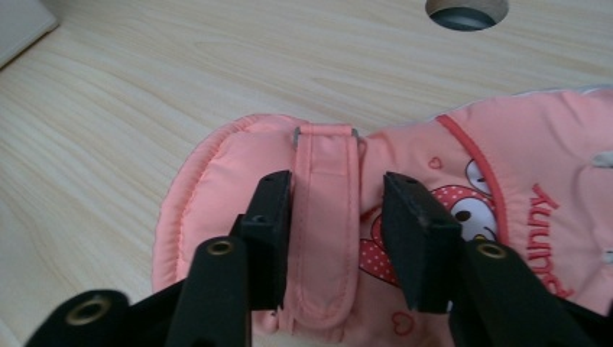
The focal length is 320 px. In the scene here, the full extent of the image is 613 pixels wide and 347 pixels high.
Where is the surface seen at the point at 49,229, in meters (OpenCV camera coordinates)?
(-0.142, 0.031, 0.173)

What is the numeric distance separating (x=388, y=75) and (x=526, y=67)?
0.239 feet

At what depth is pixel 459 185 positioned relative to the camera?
10.3 cm

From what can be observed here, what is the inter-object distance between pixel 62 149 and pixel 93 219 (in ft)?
0.20

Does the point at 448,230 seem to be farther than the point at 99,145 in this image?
No

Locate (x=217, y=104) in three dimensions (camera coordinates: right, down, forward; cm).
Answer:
(-5.5, -4.3, 19.5)

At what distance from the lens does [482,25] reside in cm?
19.1

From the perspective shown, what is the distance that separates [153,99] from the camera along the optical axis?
0.678 ft

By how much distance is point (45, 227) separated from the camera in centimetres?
17.4

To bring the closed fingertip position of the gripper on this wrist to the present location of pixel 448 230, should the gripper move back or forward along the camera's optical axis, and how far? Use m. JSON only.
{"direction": "back", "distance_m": 0.047}

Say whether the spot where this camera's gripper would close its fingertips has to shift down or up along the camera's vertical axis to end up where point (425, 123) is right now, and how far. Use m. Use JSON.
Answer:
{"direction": "up", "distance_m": 0.025}

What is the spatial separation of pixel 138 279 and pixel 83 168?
86 millimetres

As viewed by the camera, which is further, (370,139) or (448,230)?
(370,139)

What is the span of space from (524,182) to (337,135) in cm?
6.3

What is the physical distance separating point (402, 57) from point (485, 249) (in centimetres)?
14.9

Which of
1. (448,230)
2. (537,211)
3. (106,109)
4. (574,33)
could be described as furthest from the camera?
(106,109)

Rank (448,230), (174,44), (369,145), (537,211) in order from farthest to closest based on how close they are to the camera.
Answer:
(174,44)
(369,145)
(537,211)
(448,230)

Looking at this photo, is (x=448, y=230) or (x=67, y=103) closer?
(x=448, y=230)

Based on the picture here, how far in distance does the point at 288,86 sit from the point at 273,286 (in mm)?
145

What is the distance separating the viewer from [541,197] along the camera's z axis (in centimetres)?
9.6

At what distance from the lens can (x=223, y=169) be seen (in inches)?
4.50

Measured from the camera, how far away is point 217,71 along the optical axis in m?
0.21

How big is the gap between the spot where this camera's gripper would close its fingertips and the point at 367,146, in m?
0.02

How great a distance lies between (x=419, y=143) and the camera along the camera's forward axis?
0.11 meters

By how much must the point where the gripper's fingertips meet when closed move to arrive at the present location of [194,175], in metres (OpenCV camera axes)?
(-0.050, -0.006, 0.003)

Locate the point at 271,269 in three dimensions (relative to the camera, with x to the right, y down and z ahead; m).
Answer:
(-0.008, 0.022, 0.070)

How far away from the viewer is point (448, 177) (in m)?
0.10
